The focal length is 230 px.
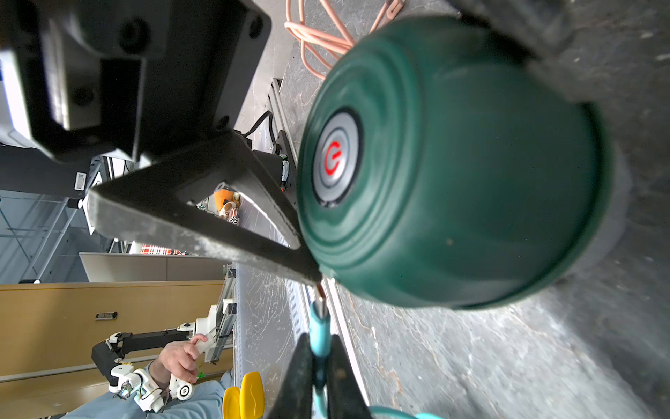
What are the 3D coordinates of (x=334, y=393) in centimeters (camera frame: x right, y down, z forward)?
(0.3, 4.6, 6.4)

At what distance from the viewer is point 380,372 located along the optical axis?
0.198 metres

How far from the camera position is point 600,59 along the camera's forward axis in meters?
0.103

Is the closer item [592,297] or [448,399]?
[592,297]

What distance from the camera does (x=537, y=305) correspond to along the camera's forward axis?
0.113 metres

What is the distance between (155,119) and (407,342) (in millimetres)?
197

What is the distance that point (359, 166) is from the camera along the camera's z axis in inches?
2.40

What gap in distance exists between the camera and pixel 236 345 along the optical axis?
65.6 cm

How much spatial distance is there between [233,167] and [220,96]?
0.095ft

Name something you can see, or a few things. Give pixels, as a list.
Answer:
- teal cable plug (319, 323)
- dome (471, 181)

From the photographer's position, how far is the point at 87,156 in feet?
0.255

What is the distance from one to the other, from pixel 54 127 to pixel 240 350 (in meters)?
0.662

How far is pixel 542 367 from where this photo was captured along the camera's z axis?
0.110 meters

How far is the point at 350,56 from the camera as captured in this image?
0.070m

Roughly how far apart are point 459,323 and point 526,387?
0.037m

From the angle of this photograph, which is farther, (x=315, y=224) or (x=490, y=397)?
(x=490, y=397)

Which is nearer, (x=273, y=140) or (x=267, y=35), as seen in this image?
(x=267, y=35)

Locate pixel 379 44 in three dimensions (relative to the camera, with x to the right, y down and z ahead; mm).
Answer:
(15, -40, 60)
